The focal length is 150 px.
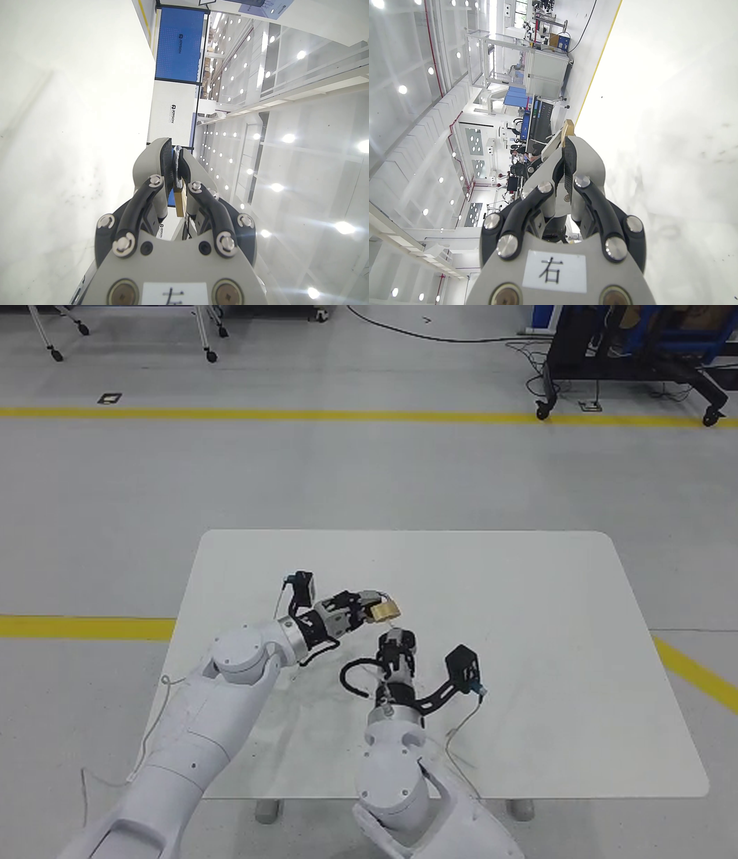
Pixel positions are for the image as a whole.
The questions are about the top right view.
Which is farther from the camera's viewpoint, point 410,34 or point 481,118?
point 481,118

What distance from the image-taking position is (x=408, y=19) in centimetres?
251.2

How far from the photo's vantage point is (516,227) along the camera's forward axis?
0.066 meters

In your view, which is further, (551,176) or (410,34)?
(410,34)

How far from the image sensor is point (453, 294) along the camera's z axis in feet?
14.033

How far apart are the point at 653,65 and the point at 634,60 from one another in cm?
5.8

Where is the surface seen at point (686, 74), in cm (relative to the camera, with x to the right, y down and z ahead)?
(18.1, -10.5, 18.1)

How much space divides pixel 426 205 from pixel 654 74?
17.607 feet

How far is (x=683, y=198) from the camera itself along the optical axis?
185mm

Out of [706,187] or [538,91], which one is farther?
[538,91]

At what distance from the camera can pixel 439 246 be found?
3.622 metres

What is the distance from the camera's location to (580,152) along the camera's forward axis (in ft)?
0.344

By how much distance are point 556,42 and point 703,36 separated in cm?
360.1

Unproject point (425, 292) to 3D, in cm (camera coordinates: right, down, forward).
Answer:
(-362.0, 396.7, 379.9)

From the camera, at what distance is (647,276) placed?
0.750 ft

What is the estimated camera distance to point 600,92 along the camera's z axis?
0.398m

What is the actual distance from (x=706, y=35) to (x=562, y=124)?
9.760ft
